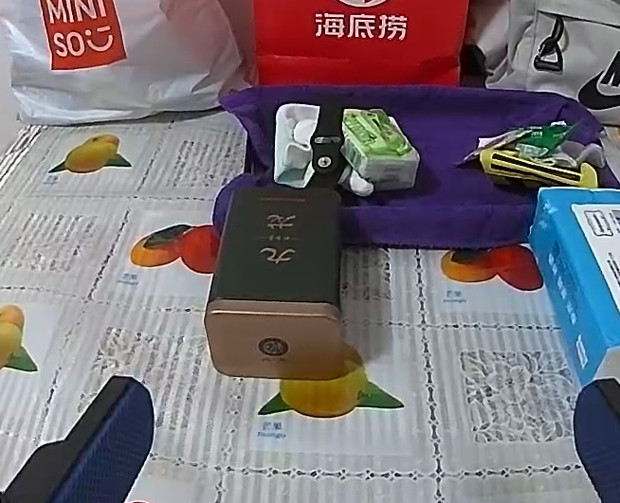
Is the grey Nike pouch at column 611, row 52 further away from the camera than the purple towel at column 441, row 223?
yes
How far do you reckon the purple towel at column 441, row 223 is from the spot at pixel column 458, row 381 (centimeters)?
12.9 centimeters
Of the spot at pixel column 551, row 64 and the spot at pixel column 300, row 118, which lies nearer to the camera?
the spot at pixel column 300, row 118
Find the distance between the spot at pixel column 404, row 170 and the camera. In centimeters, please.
46.8 centimeters
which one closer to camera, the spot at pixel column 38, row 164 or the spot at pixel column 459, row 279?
the spot at pixel column 459, row 279
